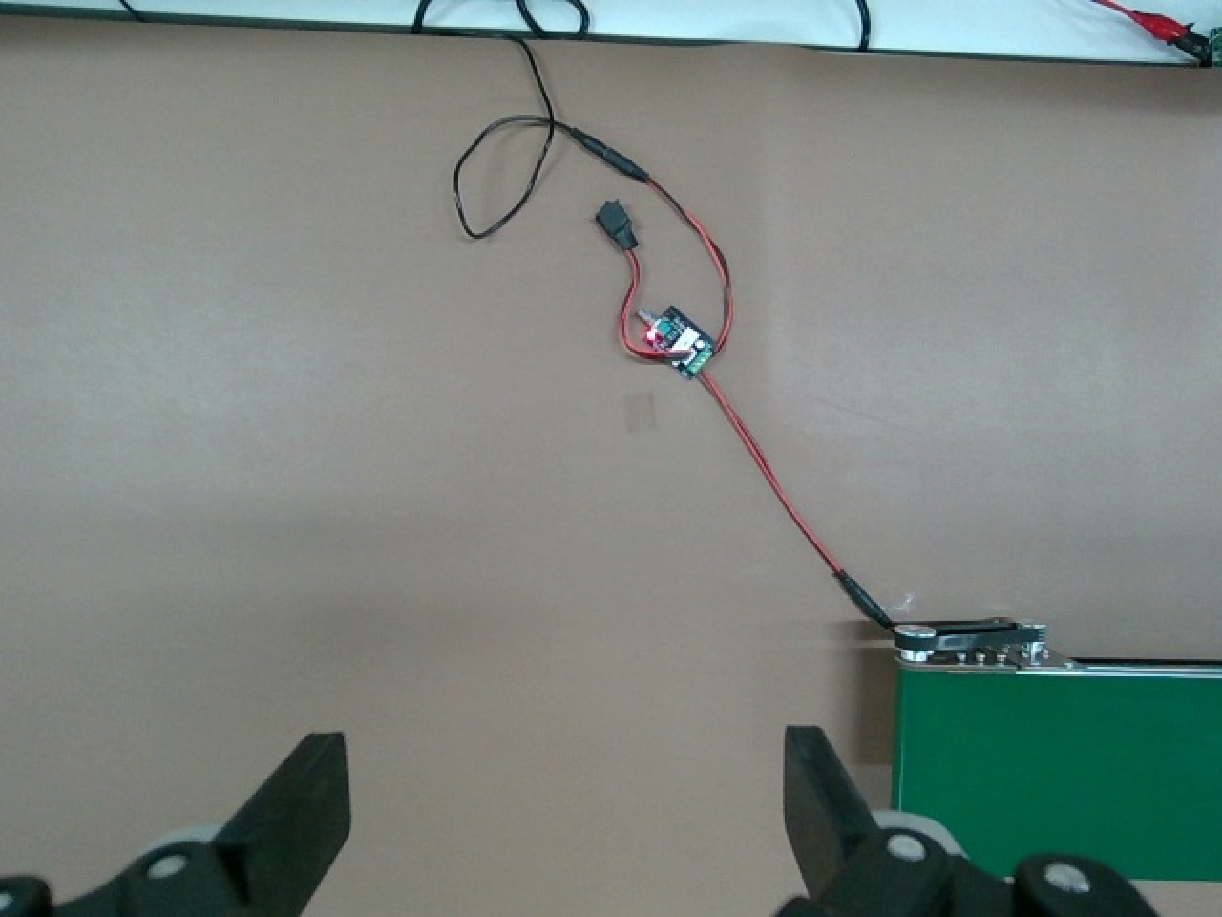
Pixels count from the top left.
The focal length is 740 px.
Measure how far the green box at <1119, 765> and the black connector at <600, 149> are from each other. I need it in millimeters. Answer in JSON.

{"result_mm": 589}

